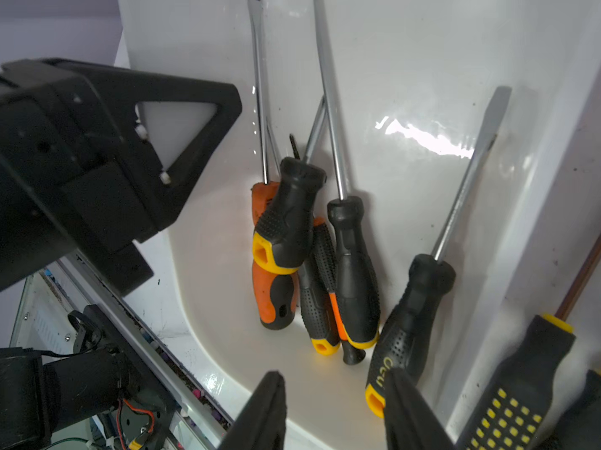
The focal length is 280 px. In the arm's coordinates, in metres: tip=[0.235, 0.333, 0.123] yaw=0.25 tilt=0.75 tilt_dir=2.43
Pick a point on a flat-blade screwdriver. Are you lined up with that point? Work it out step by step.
Flat-blade screwdriver: at (357, 288)
Where the gripper would land if lowered straight down: (333, 387)
Gap right in the image ≈ -0.017 m, ignoring height (the point only appears right of the landing spot because of the viewpoint)
Gap up in the image ≈ 0.026 m
Image right, in the arm's axes = (cos(yaw), sin(yaw)) = (cos(0.25), sin(0.25)) = (0.969, 0.247)
Image up, in the arm's axes = (-sin(yaw), cos(yaw)) = (-0.247, 0.969)
Move = gap right × image right + gap up × image up = -0.017 × (0.969, 0.247) + 0.026 × (-0.247, 0.969) = (-0.023, 0.021) m
New position = tip + move = (0.235, 0.333) + (-0.023, 0.021) = (0.212, 0.354) m
Length of the move = √((-0.023)² + 0.021²) = 0.031 m
Lined up (within 0.02 m)? 0.031 ≥ 0.02, so no
